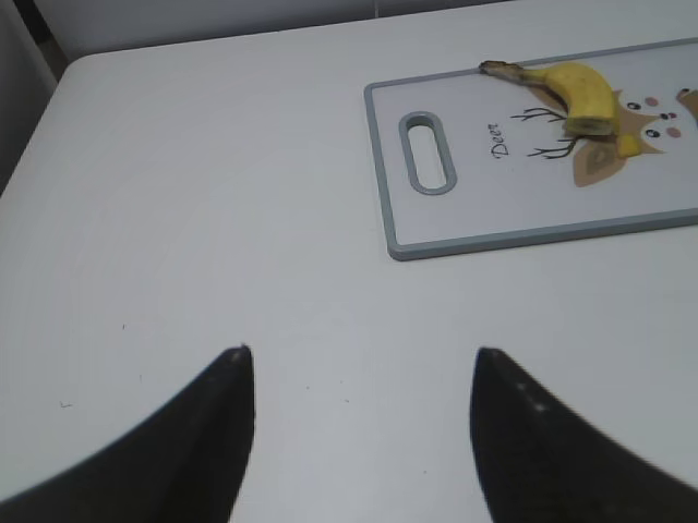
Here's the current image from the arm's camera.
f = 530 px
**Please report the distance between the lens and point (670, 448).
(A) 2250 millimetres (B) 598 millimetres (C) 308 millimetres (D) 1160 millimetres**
C

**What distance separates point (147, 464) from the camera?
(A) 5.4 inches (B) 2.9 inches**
B

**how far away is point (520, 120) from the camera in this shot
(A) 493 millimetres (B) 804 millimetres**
A

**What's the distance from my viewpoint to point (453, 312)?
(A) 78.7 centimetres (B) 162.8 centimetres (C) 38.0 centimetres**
C

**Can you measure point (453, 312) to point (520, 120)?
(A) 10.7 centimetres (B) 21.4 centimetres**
B

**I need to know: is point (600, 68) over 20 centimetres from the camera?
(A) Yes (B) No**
A

